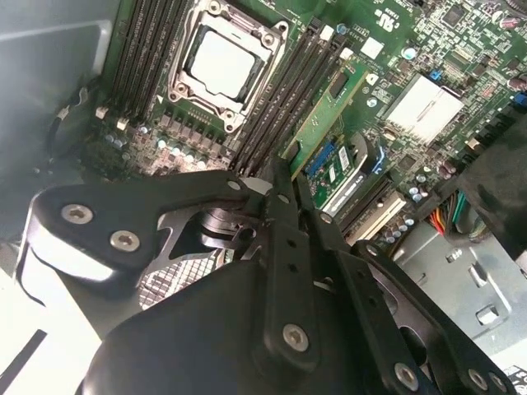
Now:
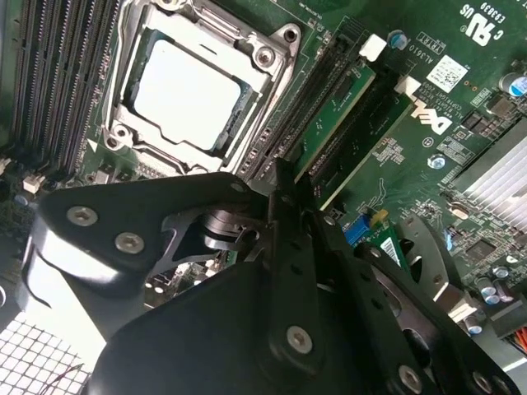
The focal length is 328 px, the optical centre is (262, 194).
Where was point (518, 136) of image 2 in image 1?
[413, 83]
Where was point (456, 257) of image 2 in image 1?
[392, 170]
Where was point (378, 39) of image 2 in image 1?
[329, 27]
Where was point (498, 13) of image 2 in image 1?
[395, 13]
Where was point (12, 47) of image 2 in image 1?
[118, 37]
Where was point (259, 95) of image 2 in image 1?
[265, 62]
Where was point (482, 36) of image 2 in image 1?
[388, 26]
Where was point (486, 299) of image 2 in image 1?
[413, 197]
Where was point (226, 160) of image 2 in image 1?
[245, 105]
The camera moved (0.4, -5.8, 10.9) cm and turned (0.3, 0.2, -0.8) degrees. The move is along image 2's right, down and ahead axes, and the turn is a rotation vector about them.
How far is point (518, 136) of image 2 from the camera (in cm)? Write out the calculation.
In image 1: (413, 83)
Lens distortion: small
Corrected for the turn = (413, 83) rotated by (-0.3, -0.2, 0.8) degrees = (413, 87)
Shift in x = 413 − 518 = -105 px
Pixels from centre = 413 − 262 = 151 px
Depth = (focal length × move right − pixels from centre × move ahead) / shift = (328 × 0.4 − 151 × 10.9) / (-105) = (131.2 − 1645.9) / (-105) = -1514.7 / (-105) = 14.4 cm
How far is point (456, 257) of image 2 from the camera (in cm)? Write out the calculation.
In image 1: (392, 170)
Lens distortion: small
Corrected for the turn = (392, 170) rotated by (-0.3, -0.2, 0.8) degrees = (391, 174)
Shift in y = 174 − 257 = -83 px
Pixels from centre = 174 − 194 = -20 px
Depth = (focal length × move down − pixels from centre × move ahead) / shift = (328 × (-5.8) − (-20) × 10.9) / (-83) = (-1902.4 − (-218)) / (-83) = -1684.4 / (-83) = 20.3 cm
